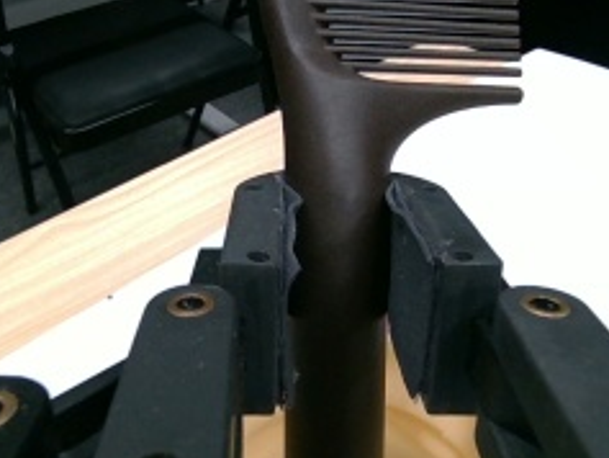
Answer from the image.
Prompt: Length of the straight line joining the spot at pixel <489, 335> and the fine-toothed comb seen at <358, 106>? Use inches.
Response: ~1.8in

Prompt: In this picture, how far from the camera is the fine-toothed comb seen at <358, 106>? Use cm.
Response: Maybe 9.9cm.

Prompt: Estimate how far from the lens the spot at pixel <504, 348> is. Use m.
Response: Somewhere near 0.072m.

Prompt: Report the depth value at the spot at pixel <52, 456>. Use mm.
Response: Close to 63mm.

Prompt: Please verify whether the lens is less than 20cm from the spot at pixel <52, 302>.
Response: no

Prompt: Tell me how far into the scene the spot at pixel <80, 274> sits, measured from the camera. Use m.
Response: Depth: 0.303m.

